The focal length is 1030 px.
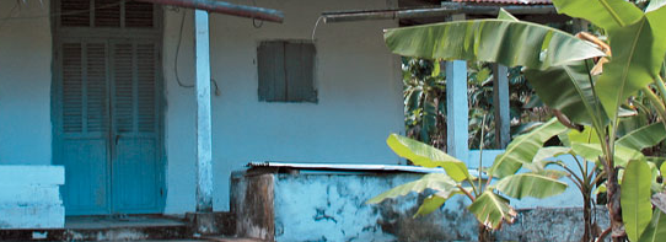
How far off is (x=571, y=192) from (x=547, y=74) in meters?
3.66

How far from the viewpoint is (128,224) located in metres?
8.52

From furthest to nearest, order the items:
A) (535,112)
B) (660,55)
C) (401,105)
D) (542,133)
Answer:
(535,112), (401,105), (542,133), (660,55)

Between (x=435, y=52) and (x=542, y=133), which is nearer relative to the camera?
(x=435, y=52)

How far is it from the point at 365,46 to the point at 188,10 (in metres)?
1.82

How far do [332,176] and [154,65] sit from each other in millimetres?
2566

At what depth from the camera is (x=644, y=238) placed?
5.27 meters

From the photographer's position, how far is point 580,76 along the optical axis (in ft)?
18.1

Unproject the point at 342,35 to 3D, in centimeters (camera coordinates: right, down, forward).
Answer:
(9, -85, 1018)

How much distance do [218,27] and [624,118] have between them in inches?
173

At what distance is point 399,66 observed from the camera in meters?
10.3

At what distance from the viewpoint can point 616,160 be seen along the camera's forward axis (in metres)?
5.81

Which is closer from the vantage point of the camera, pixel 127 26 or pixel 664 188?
pixel 664 188

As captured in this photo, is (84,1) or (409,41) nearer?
(409,41)

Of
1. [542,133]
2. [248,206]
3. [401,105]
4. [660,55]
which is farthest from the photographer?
[401,105]

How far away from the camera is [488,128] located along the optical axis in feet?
49.9

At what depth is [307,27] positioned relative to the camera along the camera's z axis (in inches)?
396

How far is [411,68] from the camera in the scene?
16.3 m

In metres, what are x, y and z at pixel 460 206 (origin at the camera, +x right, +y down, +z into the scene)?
(1.05, 0.71, 8.51)

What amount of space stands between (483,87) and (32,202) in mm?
8945

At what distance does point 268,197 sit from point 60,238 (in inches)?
64.3

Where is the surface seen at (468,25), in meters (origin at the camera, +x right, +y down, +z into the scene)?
(0.72, -0.51, 5.48)

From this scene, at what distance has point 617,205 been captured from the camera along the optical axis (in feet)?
17.4
